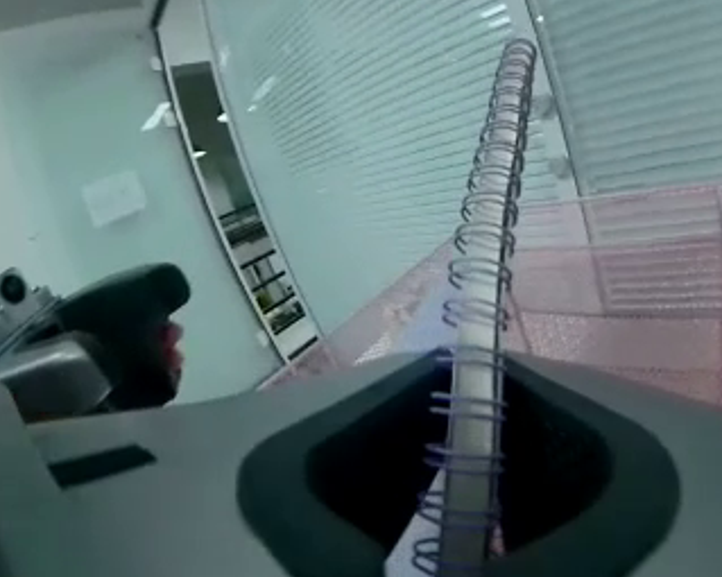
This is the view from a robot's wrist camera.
**Work out whether the spot at (x=288, y=59) or the spot at (x=585, y=177) is the more distant one.**
The spot at (x=288, y=59)

**What distance is the spot at (x=311, y=315) from the camera at? Give it in cm.**
145.9 centimeters

**Tell me which of the spot at (x=539, y=184) and the spot at (x=363, y=218) sits nearer to the lens.**
The spot at (x=539, y=184)

**Who is nearer to the camera, the spot at (x=628, y=80) or the spot at (x=356, y=75)?**
The spot at (x=628, y=80)

**Let me check the distance from the spot at (x=628, y=80) to the spot at (x=539, y=184). Give it in cm.**
21.7 centimeters

**Distance between the spot at (x=288, y=59) and the spot at (x=356, y=75) please
Give it in cm.**
29.6 centimeters

